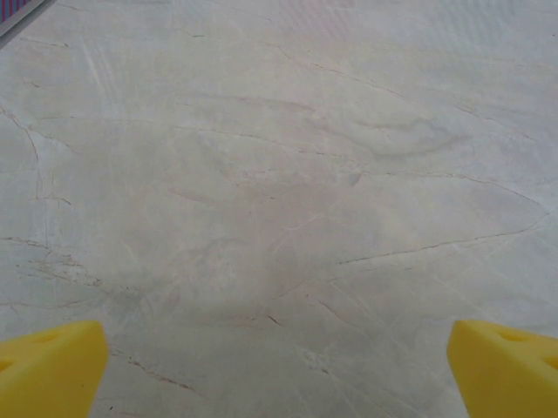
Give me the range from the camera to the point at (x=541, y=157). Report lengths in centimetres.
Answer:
20.3 centimetres.
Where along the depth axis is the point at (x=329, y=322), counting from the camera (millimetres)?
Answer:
I'd say 140 millimetres.
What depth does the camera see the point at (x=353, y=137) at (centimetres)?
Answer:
20.6 centimetres or so.
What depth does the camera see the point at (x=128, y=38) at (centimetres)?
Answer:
The camera is 26.0 centimetres from the point at (x=128, y=38).
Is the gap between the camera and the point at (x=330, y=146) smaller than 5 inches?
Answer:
no
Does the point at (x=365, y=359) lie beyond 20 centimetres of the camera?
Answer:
no
